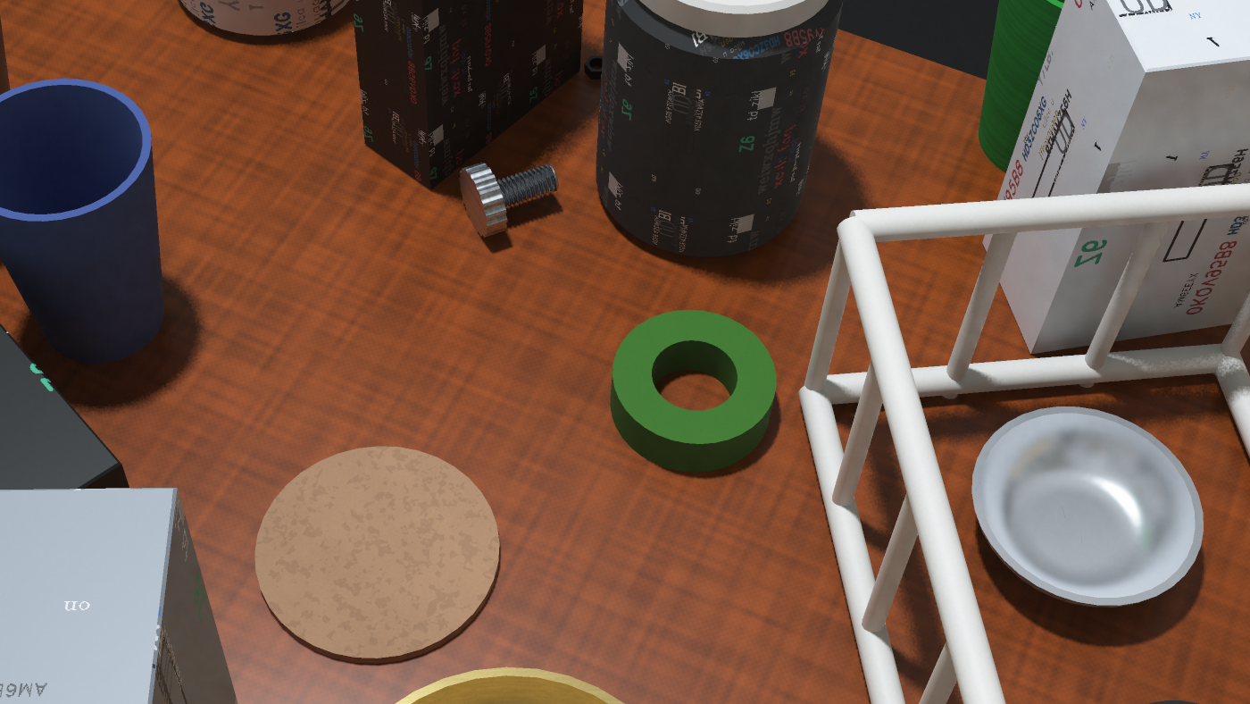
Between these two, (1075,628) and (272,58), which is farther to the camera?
(272,58)

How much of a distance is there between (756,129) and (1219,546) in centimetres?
22.8

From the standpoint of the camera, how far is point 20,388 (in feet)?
1.871

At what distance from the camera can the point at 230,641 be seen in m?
0.602

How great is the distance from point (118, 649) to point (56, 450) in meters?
0.171

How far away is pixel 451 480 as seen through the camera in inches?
25.23

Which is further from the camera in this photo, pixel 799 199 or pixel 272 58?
pixel 272 58

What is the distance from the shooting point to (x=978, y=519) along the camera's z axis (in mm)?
623

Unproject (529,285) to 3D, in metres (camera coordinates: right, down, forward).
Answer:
(-0.038, -0.026, 0.701)

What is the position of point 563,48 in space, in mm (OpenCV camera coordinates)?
(-26, -128, 749)

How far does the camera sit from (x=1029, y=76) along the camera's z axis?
0.699 m

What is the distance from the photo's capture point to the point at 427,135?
2.298 feet

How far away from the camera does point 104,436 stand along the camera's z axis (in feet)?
2.127

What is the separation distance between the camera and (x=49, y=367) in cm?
66.5

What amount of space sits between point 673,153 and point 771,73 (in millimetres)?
54

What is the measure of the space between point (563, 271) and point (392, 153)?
90 mm

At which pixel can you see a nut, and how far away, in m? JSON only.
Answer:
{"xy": [591, 63], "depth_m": 0.772}

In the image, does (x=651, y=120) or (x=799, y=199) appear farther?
(x=799, y=199)

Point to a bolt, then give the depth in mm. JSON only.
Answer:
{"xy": [501, 194], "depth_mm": 695}
